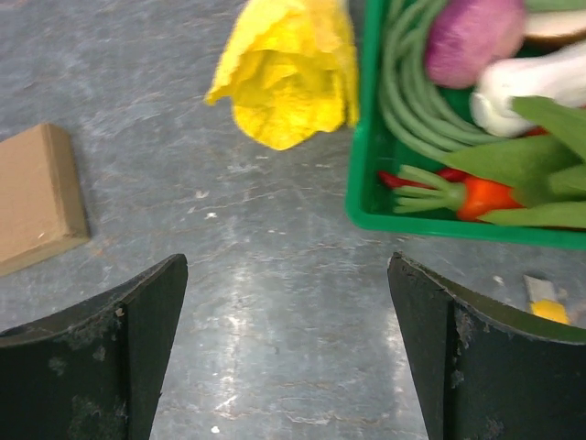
Q1. To turn away from the cardboard seen at (43, 224), should the wrist camera pan left or right?
A1. right

Q2. Cropping away the half of the image with the cardboard seen at (43, 224), which half would be kept, right or left?
A2. right

